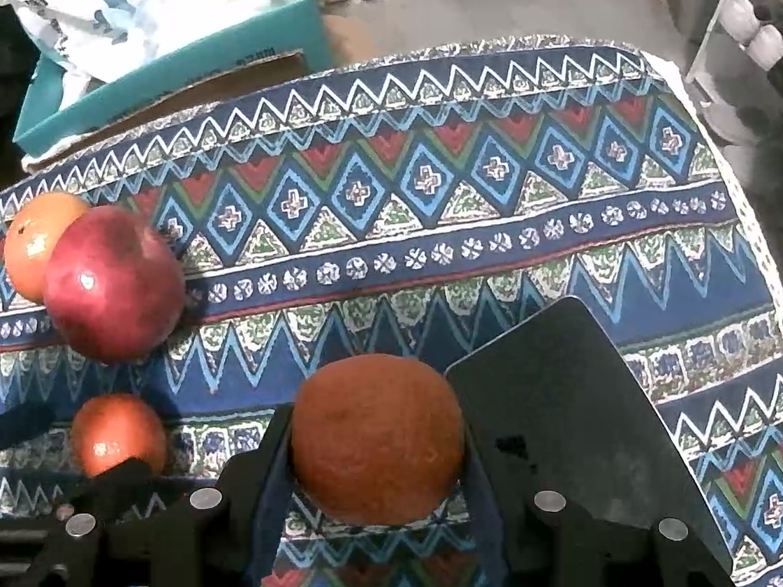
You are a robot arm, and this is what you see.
Suppose the red apple at 114,290 gets towed away from the large orange at 378,435. Which side of the red apple at 114,290 is at the front, right or left?
Left
Shifting the red apple at 114,290 which way, left or right in the camera view, would widen the horizontal gap between it and the large orange at 378,435?
Left
Suppose the lens is sharp at the distance of the red apple at 114,290. Is the large orange at 378,435 blurry from being behind the focus or in front of the focus?
In front of the focus
If something moved straight from the lens to each object at the same pace, which trip, to the red apple at 114,290 or the large orange at 378,435, would be quicker?
The large orange
